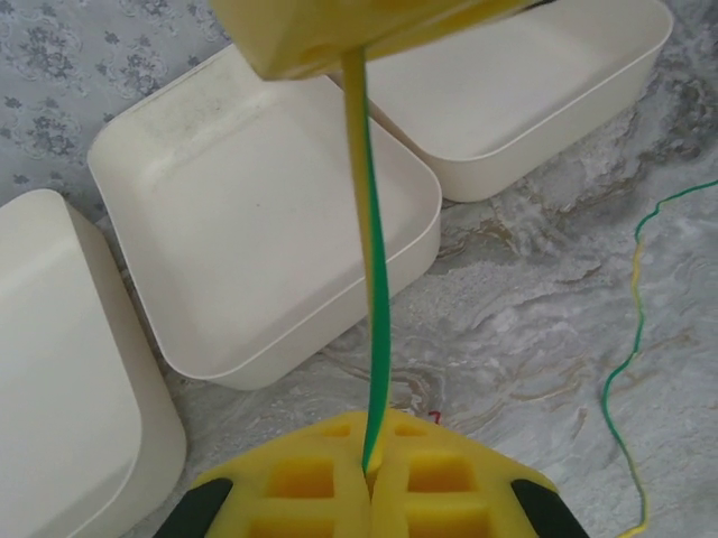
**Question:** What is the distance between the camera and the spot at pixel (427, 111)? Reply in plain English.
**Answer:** Relative to the camera, the spot at pixel (427, 111) sits at a depth of 0.489 m.

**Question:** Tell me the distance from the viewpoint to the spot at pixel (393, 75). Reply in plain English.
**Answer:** The estimated depth of the spot at pixel (393, 75) from the camera is 0.531 m.

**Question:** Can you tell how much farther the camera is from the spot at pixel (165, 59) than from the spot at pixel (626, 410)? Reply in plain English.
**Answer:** The front-to-back separation from the spot at pixel (626, 410) back to the spot at pixel (165, 59) is 0.182 m.

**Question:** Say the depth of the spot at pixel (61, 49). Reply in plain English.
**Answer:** The spot at pixel (61, 49) is at a depth of 0.430 m.

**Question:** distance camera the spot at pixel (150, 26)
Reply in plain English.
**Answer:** The camera is separated from the spot at pixel (150, 26) by 0.463 m.

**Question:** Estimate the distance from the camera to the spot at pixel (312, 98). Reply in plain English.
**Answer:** The camera sees the spot at pixel (312, 98) at a depth of 0.515 m.

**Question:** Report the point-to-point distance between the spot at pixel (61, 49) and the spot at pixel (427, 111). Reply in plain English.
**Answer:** The vector from the spot at pixel (61, 49) to the spot at pixel (427, 111) has a length of 0.377 m.

